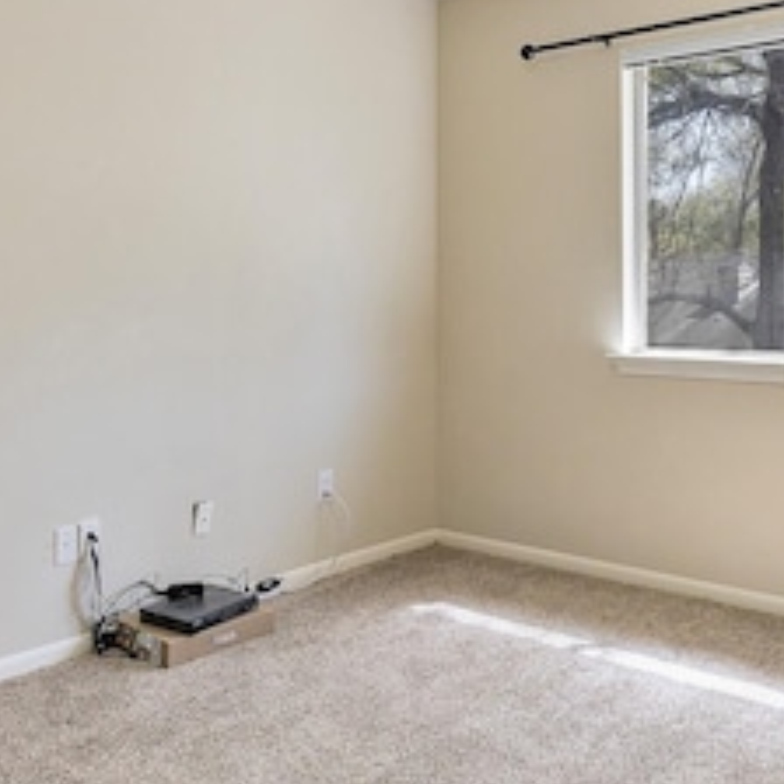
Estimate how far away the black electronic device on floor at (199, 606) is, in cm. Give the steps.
Endpoints: (138, 612), (257, 605)
Actual size ~ 37.2 cm
Size in pixels = sqrt((257 - 138)**2 + (612 - 605)**2) = 119 px
Focal length ~ 1080 px
Distance = focal length * actual size / size in pixels = 1080 * 37.2 / 119 = 337.6 cm
